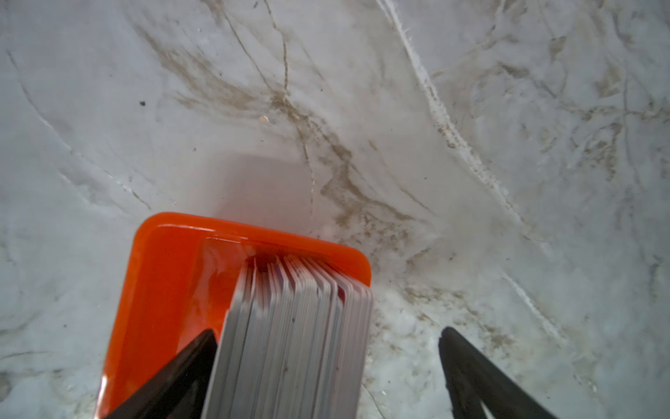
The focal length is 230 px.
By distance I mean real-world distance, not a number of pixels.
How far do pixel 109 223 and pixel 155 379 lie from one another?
0.309 ft

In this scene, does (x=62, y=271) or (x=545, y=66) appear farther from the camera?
(x=545, y=66)

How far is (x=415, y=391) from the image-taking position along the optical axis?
14.6 centimetres

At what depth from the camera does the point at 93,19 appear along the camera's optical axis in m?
0.126

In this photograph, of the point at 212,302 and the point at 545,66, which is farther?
the point at 545,66

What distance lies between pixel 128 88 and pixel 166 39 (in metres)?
0.033

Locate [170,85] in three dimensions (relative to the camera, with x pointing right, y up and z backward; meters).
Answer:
(-0.089, 0.064, -0.131)

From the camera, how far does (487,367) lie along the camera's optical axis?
7.1 cm

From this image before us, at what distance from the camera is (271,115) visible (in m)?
0.139

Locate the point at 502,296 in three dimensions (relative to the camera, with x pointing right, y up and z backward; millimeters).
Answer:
(116, -56, -158)

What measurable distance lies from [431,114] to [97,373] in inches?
9.22

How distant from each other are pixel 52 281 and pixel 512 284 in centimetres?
26.8

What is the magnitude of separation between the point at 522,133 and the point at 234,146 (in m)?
0.194

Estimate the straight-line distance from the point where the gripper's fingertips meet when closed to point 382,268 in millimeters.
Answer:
64

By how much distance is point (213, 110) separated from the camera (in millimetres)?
134

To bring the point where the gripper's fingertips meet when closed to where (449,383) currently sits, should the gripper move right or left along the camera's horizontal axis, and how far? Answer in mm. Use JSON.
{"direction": "right", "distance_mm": 46}

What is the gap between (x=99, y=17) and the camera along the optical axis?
0.127m

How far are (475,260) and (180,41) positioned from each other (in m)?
0.219

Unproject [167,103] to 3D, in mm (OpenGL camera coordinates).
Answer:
(-90, 54, -130)

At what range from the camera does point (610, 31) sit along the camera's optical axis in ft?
0.599

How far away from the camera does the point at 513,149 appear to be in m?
0.164

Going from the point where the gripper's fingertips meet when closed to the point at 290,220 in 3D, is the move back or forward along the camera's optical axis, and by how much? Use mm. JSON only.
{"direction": "forward", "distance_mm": 44}

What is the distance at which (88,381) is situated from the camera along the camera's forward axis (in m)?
0.119

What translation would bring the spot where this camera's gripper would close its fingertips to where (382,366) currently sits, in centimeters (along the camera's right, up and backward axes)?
(3.3, -4.1, -4.9)

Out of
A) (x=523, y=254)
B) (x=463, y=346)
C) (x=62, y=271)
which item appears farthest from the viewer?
(x=523, y=254)

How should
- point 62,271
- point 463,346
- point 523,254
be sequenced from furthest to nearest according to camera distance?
point 523,254, point 62,271, point 463,346

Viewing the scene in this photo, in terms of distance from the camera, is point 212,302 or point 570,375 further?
point 570,375
